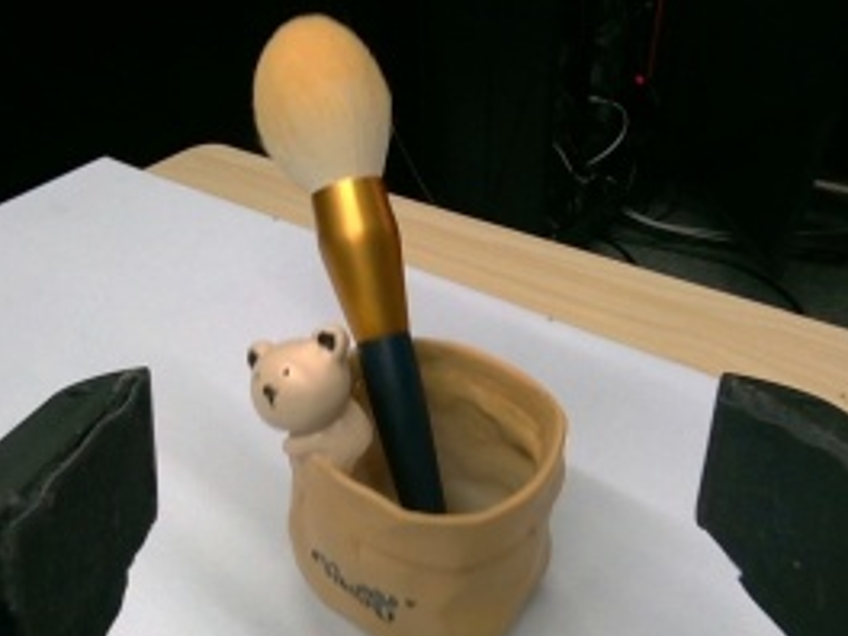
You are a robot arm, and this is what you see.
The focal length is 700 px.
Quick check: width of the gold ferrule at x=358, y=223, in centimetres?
2.2 cm.
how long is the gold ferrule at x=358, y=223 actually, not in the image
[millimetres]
45 mm.
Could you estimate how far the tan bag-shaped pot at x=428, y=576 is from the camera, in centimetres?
18.2 cm.
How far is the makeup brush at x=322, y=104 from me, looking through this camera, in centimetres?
19.8 cm.
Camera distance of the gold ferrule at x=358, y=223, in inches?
7.9 in.
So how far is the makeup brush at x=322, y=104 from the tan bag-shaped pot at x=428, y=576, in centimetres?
13.3 cm.
